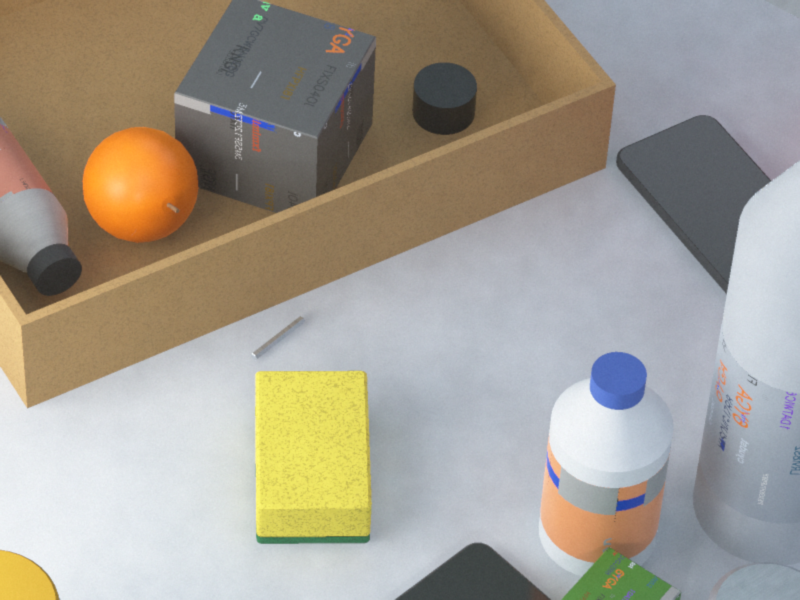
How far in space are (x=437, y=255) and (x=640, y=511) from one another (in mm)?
264

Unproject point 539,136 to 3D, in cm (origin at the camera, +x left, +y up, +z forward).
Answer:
(-8.4, 9.9, 205.0)

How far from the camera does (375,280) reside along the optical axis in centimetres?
204.5

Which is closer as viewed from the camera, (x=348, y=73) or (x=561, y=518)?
(x=561, y=518)

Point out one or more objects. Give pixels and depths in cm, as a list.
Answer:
- sponge (312, 457): 191.0 cm

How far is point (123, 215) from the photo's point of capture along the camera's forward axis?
2.01 meters

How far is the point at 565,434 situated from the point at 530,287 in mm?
221

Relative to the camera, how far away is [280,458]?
1909 millimetres

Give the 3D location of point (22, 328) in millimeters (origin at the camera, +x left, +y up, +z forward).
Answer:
(214, -16, 1916)

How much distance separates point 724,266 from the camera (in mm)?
2051

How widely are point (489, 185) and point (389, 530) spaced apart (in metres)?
0.25

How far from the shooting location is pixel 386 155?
2107 millimetres

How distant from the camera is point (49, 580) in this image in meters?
1.78

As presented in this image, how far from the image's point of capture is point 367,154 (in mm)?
2107

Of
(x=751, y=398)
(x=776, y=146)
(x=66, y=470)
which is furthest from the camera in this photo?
(x=776, y=146)

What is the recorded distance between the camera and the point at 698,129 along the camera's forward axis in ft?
6.97

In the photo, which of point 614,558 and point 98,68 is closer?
point 614,558

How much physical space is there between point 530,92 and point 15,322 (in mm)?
403
